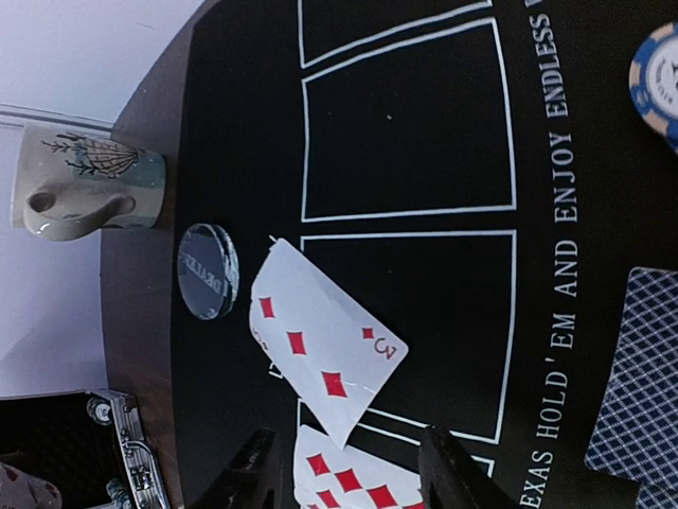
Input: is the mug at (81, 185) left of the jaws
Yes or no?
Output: yes
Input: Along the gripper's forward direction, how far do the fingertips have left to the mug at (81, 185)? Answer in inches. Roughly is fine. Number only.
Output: 7
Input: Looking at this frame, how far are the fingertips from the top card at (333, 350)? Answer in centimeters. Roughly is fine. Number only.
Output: 5
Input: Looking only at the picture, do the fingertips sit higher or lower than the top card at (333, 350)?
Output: lower
